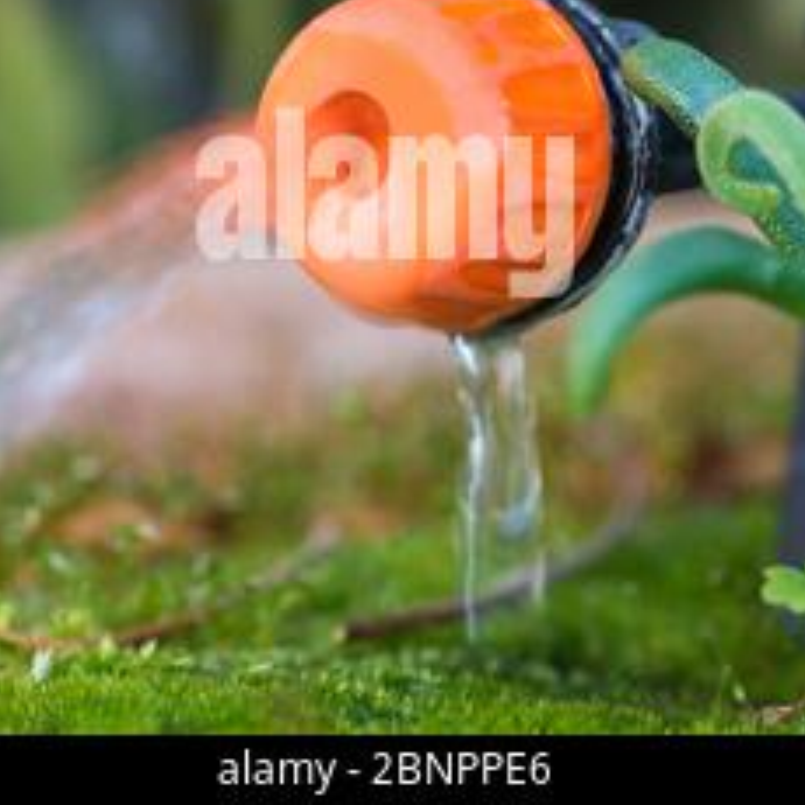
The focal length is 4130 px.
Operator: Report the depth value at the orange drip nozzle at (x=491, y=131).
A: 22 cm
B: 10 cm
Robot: A
